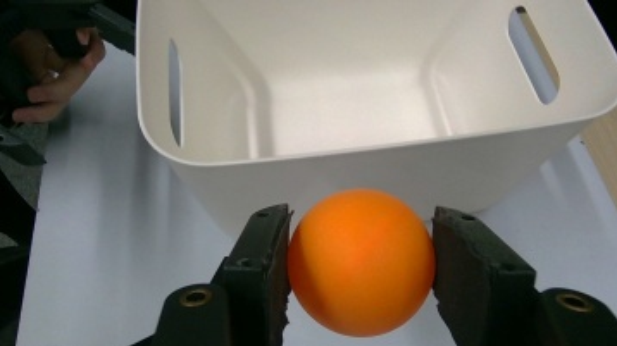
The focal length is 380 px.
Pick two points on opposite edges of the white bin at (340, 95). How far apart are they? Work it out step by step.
Actual size ≈ 22.9 cm
Edge pixels: (140, 117), (593, 117)
Size in pixels = 593 - 140 = 453 px
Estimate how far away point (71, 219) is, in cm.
31.5
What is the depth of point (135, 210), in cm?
32.0
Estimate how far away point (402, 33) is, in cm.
34.5
